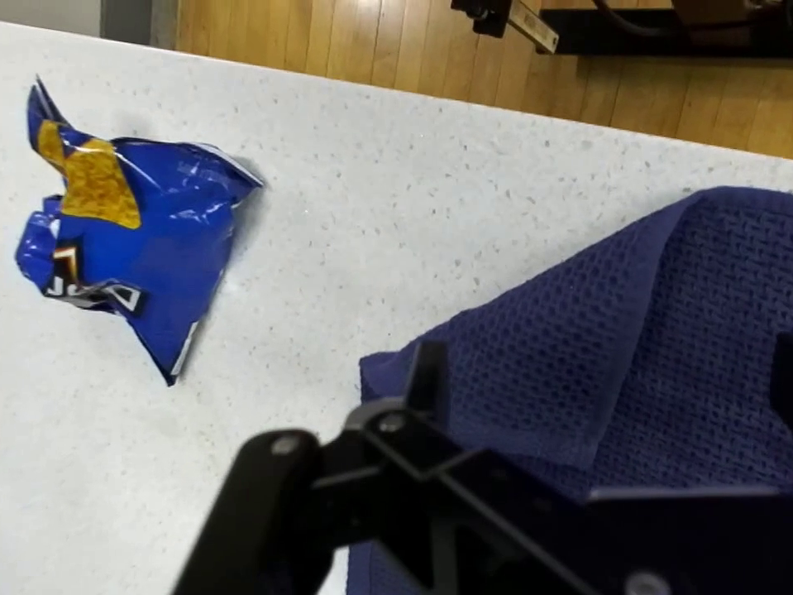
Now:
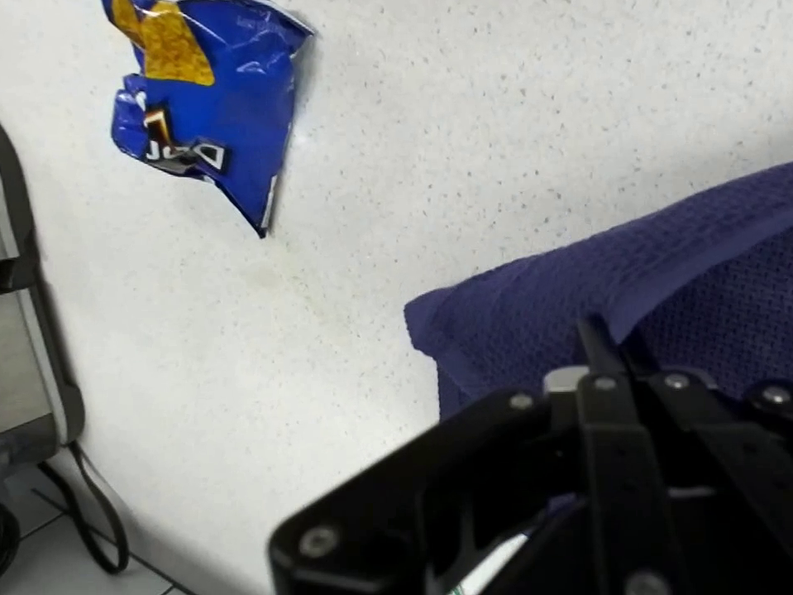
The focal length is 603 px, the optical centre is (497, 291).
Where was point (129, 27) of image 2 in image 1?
[54, 159]
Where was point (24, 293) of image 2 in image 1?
out of view
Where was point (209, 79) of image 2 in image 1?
[135, 223]
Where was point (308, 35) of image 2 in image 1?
[256, 186]
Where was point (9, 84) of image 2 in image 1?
out of view
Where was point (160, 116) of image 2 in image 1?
[70, 253]
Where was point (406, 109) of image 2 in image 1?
[350, 276]
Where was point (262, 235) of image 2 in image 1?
[171, 382]
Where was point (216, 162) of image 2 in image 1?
[129, 303]
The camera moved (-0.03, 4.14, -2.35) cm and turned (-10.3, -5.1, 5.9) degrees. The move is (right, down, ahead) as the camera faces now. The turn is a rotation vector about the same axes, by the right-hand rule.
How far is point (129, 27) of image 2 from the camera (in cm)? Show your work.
Same point in image 1: (54, 159)
Lens distortion: small
Without the rotation = (54, 159) rotated by (10.3, 5.1, -5.9) degrees = (97, 96)
Shift in y = 96 - 27 = 69 px
Pixels from centre = 96 - 291 = -195 px
Depth = (focal length · move down - pixels from centre · move ahead) / shift = (603 · 4.14 - (-195) · (-2.35)) / 69 = (2496.42 - 458.25) / 69 = 2038.17 / 69 = 29.5 cm
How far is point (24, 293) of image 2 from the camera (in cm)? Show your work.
Same point in image 1: out of view, so can't triangulate
Depth ≈ 54.6 cm
